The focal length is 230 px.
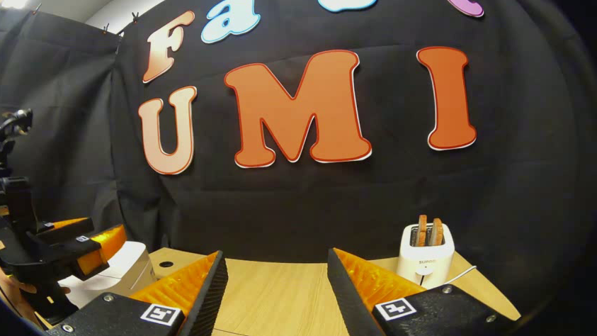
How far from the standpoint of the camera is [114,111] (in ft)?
2.575

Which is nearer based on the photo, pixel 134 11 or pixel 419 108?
pixel 419 108

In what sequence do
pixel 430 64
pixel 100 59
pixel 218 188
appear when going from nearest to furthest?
1. pixel 430 64
2. pixel 218 188
3. pixel 100 59

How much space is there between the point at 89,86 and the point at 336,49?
1124 mm

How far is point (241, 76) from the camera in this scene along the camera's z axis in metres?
0.545

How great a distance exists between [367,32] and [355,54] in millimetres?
88

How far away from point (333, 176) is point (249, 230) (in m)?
0.323

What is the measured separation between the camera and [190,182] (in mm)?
660

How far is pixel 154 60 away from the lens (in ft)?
2.234

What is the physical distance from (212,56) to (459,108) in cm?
73.0

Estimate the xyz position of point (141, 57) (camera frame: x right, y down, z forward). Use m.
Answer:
(-0.685, -0.553, 0.715)

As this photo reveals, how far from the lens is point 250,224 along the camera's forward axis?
2.159ft

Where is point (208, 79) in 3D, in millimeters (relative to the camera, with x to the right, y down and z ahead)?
(-263, -298, 589)

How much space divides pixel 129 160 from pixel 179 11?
79.0cm

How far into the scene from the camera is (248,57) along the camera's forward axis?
55.0 cm

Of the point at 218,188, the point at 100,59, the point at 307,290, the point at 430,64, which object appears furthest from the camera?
the point at 100,59

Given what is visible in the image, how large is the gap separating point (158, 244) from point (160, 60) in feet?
2.986

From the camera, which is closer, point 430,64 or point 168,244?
point 430,64

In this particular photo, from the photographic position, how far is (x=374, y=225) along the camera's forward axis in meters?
0.586

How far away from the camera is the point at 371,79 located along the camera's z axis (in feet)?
1.590

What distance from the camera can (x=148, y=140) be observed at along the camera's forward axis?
2.274 ft

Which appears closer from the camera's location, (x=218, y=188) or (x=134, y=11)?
(x=218, y=188)

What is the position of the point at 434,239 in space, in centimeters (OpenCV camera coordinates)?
(31.5, 18.9, 42.7)
